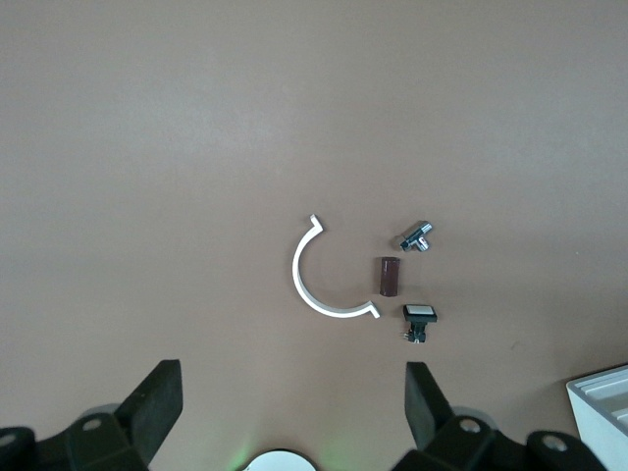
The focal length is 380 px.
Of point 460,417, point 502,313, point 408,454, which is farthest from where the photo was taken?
point 502,313

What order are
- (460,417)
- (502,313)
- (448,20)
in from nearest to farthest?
(460,417) → (448,20) → (502,313)

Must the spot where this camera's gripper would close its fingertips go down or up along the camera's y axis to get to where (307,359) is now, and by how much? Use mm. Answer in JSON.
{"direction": "down", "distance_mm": 150}

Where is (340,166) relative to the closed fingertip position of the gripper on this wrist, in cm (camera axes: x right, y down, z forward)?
(4.7, -18.0, 44.6)

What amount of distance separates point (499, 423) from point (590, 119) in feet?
1.750

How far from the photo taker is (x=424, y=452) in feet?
0.302

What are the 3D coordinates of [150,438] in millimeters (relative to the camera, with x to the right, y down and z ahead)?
(-55, 66, 126)

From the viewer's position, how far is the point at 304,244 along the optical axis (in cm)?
62.4

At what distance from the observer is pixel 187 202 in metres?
0.632

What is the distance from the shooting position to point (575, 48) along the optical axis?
565 mm

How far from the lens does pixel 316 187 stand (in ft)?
2.029

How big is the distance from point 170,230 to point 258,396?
0.337 meters

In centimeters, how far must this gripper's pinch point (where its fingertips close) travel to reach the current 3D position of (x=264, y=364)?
54.4

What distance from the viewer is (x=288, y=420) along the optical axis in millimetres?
695

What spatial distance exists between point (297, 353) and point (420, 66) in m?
0.513

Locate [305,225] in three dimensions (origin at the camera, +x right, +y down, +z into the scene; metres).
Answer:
(-0.019, -0.024, 0.630)

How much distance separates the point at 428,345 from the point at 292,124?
437 mm

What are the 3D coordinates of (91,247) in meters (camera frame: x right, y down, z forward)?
(-0.389, 0.014, 0.652)

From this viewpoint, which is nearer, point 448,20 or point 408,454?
point 408,454

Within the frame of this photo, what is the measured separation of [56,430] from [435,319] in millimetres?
733

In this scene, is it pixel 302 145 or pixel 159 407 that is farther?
pixel 302 145

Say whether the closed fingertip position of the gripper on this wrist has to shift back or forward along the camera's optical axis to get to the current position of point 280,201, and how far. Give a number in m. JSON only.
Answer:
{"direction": "forward", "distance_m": 0.460}

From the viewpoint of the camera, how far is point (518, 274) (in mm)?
629

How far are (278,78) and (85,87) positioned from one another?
1.021 feet

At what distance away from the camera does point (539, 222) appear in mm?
612

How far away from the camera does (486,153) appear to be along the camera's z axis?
23.53 inches

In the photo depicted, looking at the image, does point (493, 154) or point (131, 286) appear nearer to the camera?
point (493, 154)
